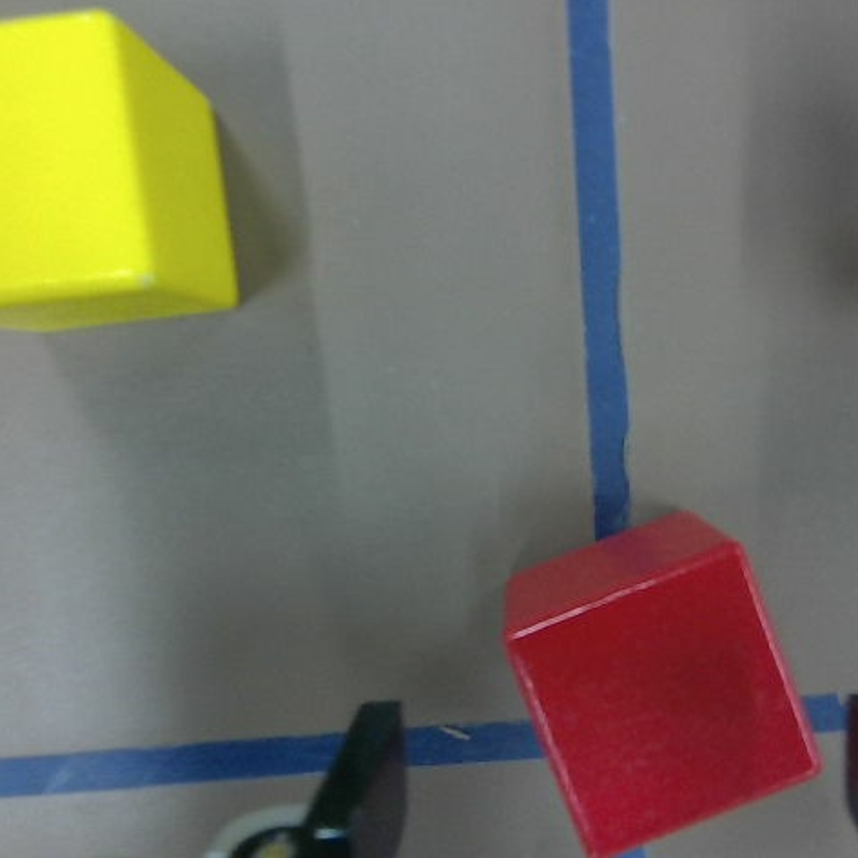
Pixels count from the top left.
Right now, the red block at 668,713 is 1.0 centimetres from the gripper tips.
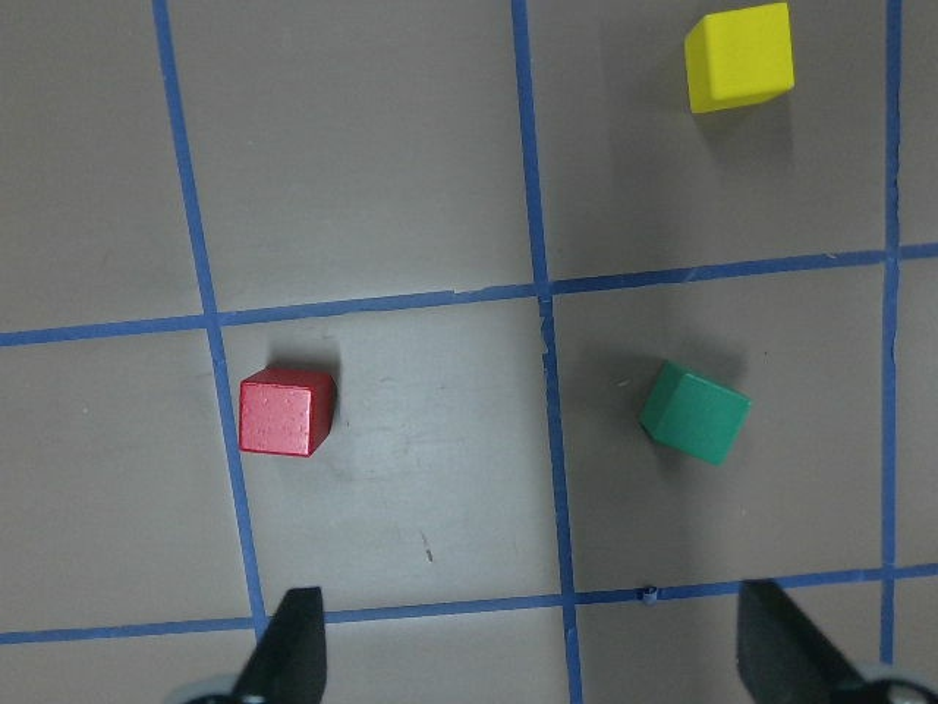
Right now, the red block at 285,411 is 32.1 centimetres from the gripper tips.
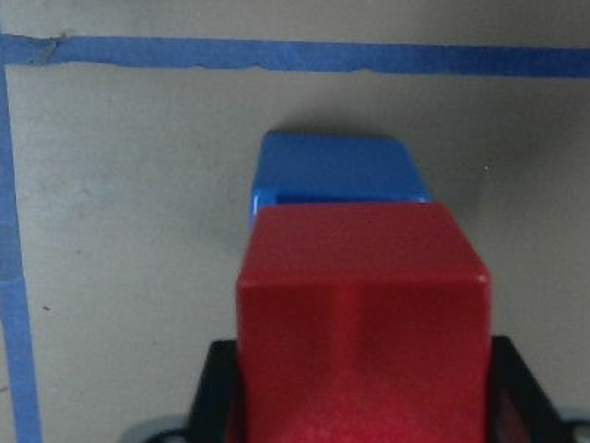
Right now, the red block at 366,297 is 3.3 centimetres from the gripper tips.
